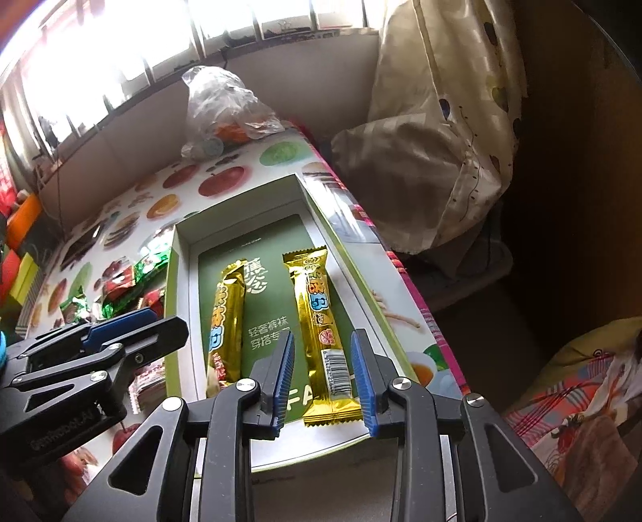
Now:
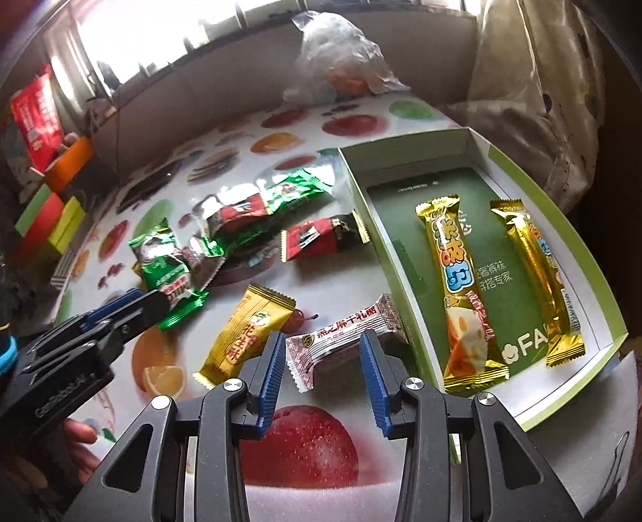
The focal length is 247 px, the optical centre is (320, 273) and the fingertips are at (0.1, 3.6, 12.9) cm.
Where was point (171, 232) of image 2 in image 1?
[85, 297]
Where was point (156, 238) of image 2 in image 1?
[75, 303]
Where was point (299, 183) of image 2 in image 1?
[157, 255]
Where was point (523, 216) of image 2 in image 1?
[305, 270]
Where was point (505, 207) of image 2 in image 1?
[298, 259]
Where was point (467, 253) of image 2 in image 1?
[227, 318]
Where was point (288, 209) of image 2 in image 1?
[145, 280]
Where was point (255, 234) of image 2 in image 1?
[127, 301]
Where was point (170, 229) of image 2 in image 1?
[84, 295]
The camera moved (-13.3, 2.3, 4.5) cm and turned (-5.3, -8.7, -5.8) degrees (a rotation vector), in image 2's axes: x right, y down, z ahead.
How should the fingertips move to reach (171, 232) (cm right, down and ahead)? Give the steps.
Same point in image 1: (85, 297)
Lens distortion: too large to triangulate
Depth by eye ≈ 22.9 cm
Right of the camera ≈ -16.1 cm
Down from the camera ≈ -4.4 cm
From the fingertips = (right, down, depth) - fingertips = (-16.1, -4.4, 22.9) - (0.1, 3.6, 12.9) = (-16.2, -8.0, 10.0) cm
Is that point where the fingertips would close? no
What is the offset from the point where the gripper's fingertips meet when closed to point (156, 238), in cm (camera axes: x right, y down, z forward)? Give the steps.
Same point in image 1: (75, 303)
Lens distortion: too large to triangulate
Depth by eye ≈ 21.4 cm
Right of the camera ≈ -17.0 cm
Down from the camera ≈ -3.6 cm
From the fingertips = (right, down, depth) - fingertips = (-17.0, -3.6, 21.4) - (0.1, 3.6, 12.9) = (-17.1, -7.2, 8.5) cm
Is that point where the fingertips would close? no
